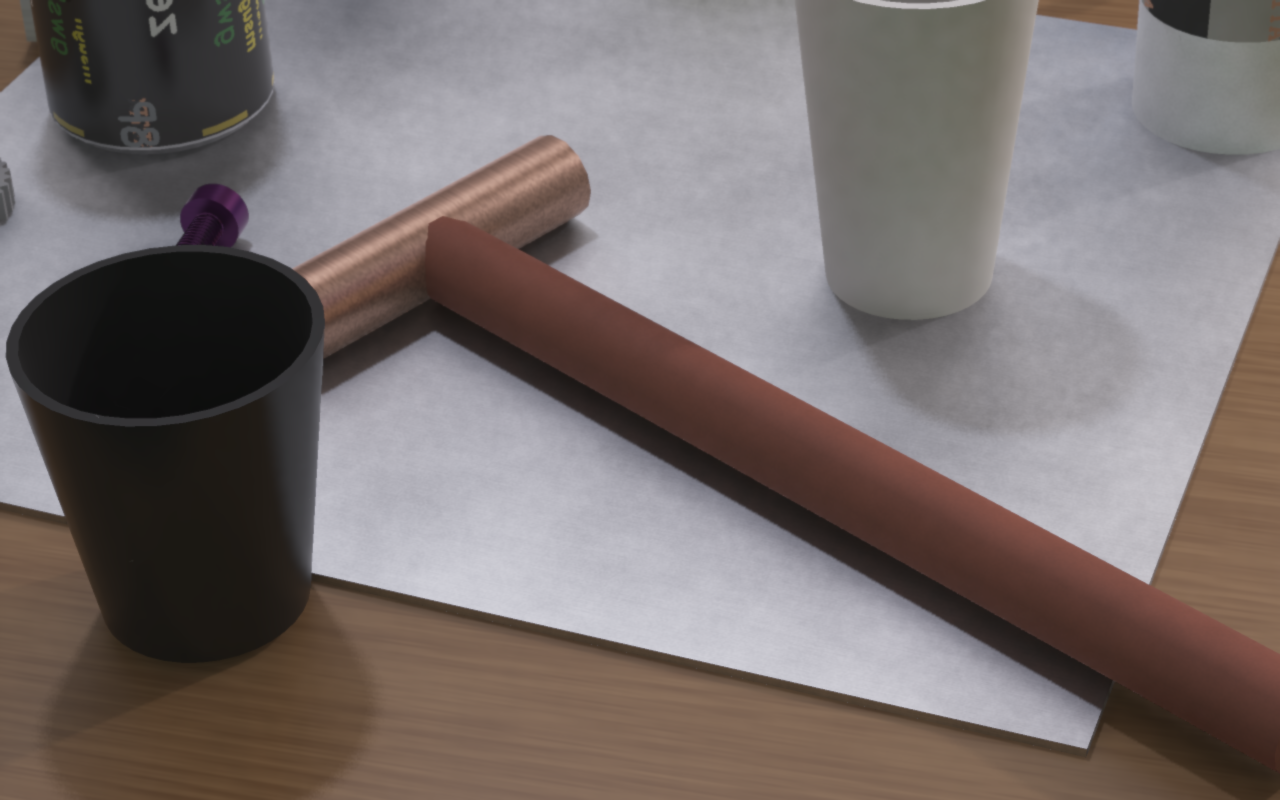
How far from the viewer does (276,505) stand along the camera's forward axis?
0.72 meters

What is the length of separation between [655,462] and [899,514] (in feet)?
0.27

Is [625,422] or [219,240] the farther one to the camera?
[219,240]

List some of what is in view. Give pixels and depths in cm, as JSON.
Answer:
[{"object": "hammer", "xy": [785, 440], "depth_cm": 77.1}]

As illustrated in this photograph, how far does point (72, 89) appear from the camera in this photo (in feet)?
3.06

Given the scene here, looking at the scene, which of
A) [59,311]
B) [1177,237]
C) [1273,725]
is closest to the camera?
[1273,725]

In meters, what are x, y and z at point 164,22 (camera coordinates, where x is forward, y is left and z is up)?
(0.912, 0.148, 0.117)

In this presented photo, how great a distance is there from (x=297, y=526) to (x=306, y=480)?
1.3 centimetres

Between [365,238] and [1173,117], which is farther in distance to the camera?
[1173,117]

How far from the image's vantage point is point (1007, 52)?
802mm

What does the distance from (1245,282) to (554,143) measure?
0.21 metres

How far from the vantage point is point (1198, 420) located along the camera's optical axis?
810 millimetres

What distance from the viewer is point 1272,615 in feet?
2.45

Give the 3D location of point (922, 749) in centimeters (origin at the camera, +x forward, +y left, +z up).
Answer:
(71.1, -6.8, -8.5)

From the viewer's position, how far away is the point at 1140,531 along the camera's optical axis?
771 mm

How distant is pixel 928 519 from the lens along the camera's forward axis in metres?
0.74

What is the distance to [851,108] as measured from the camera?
0.81m

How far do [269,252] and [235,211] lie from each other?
0.055 feet
